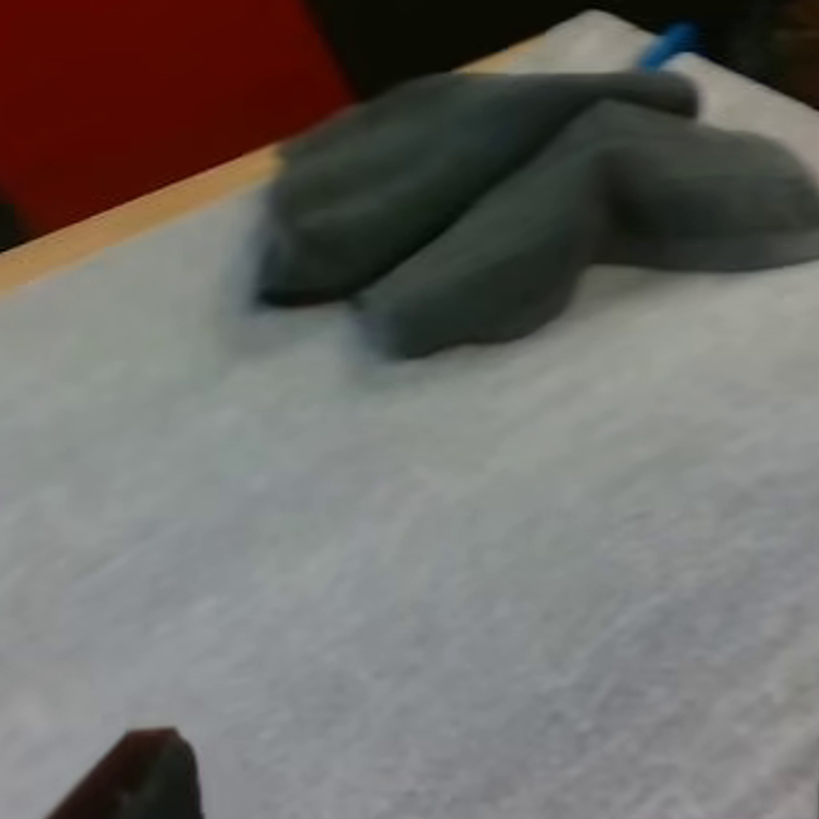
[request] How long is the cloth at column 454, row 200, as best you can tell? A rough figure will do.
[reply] Roughly 9 inches at its longest.
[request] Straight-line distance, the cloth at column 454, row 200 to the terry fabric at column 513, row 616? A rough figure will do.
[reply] I get 9 inches.
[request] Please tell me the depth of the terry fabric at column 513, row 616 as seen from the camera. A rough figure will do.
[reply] About 19 inches.
